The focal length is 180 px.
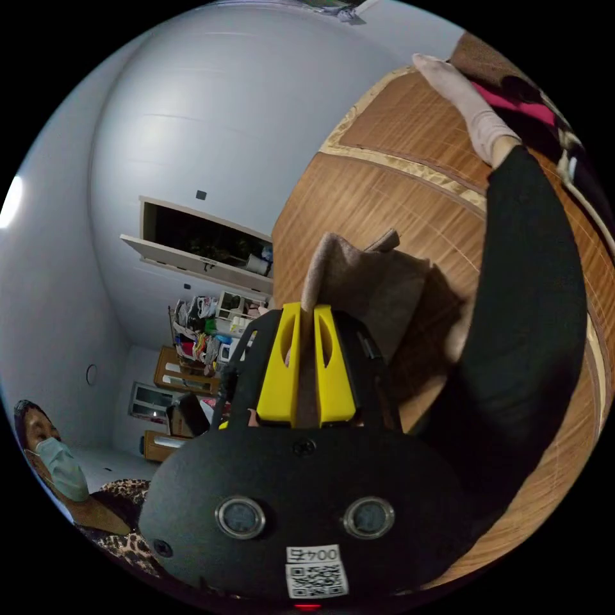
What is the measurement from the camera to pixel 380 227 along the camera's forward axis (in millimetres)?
529

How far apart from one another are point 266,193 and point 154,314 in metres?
4.295

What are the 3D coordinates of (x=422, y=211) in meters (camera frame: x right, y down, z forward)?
(0.320, -0.284, 0.397)

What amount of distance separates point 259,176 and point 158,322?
15.342 ft

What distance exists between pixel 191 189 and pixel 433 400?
3.241 m

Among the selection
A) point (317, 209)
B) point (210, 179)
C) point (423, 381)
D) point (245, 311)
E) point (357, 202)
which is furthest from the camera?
point (245, 311)

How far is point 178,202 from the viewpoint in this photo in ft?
6.586

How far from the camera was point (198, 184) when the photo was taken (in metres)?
1.886

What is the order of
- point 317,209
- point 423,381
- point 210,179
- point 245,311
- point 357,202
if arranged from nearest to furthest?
point 423,381, point 357,202, point 317,209, point 210,179, point 245,311

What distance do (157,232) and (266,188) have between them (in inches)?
103.55

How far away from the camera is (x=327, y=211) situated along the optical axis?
2.949 feet

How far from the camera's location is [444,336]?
314mm

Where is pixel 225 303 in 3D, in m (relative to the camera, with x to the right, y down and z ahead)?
(-1.740, -0.173, 3.481)

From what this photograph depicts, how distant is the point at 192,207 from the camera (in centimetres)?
215.5

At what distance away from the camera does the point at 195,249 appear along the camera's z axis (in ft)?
11.183

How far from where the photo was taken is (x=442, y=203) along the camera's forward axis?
34.3 centimetres

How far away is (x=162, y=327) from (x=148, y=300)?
3.951ft

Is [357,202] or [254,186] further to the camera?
[254,186]

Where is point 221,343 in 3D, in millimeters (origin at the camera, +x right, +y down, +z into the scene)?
(-1829, 655, 3445)

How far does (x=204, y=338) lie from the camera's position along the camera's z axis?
3301mm

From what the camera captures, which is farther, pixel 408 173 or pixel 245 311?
pixel 245 311

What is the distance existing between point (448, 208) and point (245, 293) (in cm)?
380.6

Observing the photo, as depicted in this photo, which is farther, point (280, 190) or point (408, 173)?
point (280, 190)
